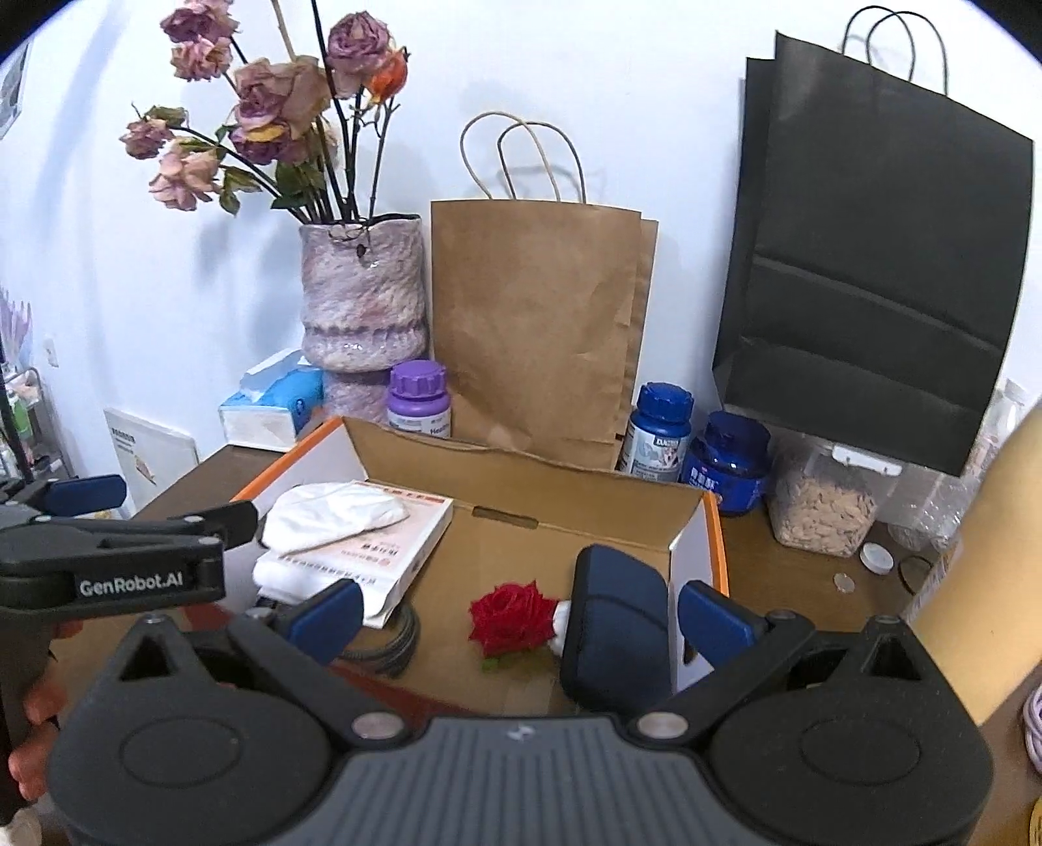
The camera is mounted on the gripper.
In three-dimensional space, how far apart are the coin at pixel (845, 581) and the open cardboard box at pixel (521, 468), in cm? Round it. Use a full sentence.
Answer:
From the coin at pixel (845, 581) to the open cardboard box at pixel (521, 468) it is 32 centimeters.
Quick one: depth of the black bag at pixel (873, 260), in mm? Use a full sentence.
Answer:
The black bag at pixel (873, 260) is at a depth of 271 millimeters.
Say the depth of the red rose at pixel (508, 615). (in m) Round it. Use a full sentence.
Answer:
From where the picture was taken, the red rose at pixel (508, 615) is about 0.29 meters away.
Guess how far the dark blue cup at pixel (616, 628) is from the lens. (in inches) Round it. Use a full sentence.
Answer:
In camera coordinates, the dark blue cup at pixel (616, 628) has a depth of 11 inches.
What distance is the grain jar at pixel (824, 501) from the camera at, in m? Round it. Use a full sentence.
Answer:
Relative to the camera, the grain jar at pixel (824, 501) sits at a depth of 0.38 meters.
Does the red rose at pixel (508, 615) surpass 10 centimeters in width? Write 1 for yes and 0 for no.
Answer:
0
